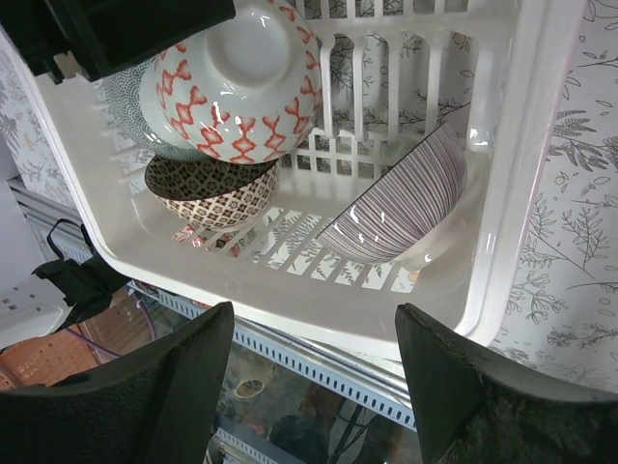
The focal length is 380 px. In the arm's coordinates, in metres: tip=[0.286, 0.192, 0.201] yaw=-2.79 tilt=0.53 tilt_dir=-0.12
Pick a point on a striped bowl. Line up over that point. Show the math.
Striped bowl: at (419, 192)
Where the gripper would land: (378, 193)
Gap right in the picture: about 0.019 m
Gap up in the picture: about -0.001 m
Picture right, in the arm's axes = (cos(yaw), sin(yaw)) = (cos(-2.79), sin(-2.79)) = (-0.939, -0.344)
Picture up, in the arm's axes = (-sin(yaw), cos(yaw)) = (0.344, -0.939)
Move = gap right * picture right + gap up * picture up = 0.019 * (-0.939, -0.344) + (-0.001) * (0.344, -0.939) = (-0.018, -0.006) m
Target = tip + move = (0.286, 0.192) + (-0.018, -0.006) = (0.268, 0.186) m
Distance to move = sqrt((-0.018)^2 + (-0.006)^2) = 0.019 m
Already lined up (within 0.02 m)? 0.019 < 0.02, so yes
